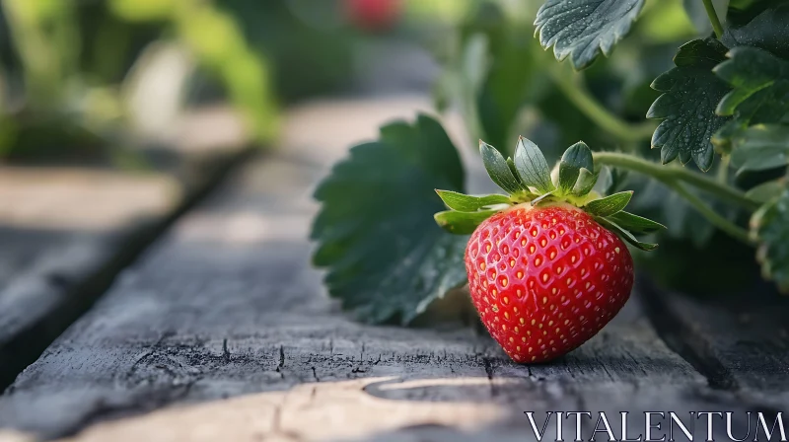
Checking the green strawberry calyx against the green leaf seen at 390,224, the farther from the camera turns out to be the green leaf.
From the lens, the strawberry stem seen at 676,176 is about twenty-six centimetres away.
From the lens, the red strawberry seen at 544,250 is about twenty-four centimetres away.
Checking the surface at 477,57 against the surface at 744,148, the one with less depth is the surface at 744,148.
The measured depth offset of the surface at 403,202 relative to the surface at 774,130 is six centimetres.
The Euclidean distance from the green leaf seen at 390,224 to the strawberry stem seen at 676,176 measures seven centimetres.
